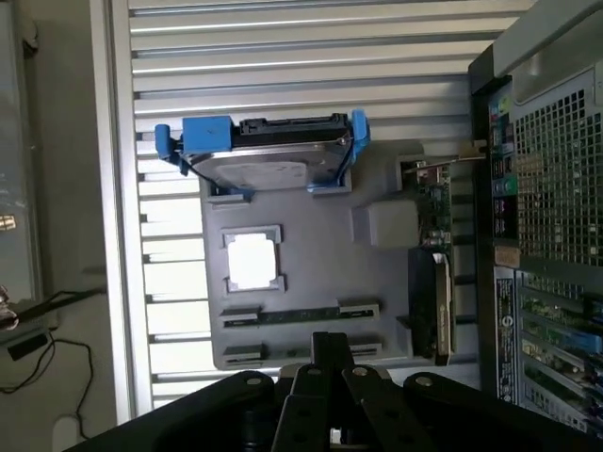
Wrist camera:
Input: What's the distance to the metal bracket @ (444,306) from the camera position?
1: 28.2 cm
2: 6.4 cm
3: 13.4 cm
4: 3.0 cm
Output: 1
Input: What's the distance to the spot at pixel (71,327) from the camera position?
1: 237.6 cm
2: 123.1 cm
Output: 2
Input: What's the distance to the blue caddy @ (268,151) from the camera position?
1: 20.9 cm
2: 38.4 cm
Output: 1
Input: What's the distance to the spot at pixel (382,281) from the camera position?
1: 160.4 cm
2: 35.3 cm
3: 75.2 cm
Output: 2
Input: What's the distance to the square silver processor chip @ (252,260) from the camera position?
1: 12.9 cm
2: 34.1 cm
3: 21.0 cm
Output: 2
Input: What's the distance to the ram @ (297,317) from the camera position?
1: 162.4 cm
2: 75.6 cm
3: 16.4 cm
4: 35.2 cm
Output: 4
